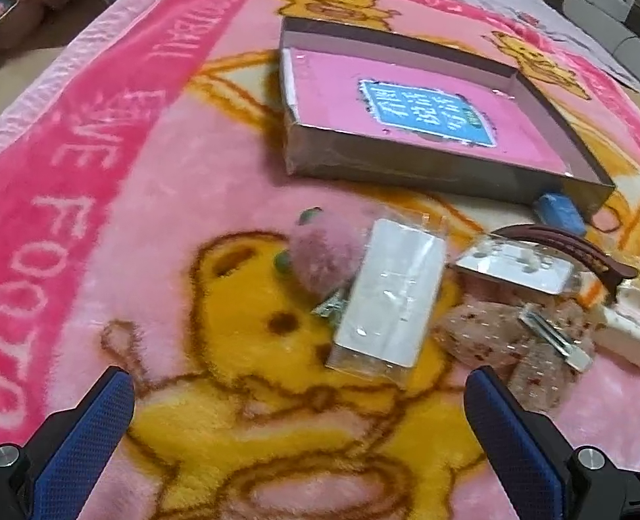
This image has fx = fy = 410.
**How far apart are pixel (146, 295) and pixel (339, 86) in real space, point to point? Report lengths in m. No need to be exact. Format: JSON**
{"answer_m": 0.27}

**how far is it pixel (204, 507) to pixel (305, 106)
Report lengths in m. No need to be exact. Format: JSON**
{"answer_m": 0.30}

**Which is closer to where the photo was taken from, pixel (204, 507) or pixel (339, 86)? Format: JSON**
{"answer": "pixel (204, 507)"}

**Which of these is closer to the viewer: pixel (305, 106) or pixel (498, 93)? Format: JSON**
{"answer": "pixel (305, 106)"}

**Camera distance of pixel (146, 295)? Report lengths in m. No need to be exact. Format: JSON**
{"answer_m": 0.19}

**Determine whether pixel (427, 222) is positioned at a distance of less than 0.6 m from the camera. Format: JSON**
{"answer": true}

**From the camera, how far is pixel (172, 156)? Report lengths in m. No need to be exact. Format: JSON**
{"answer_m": 0.26}

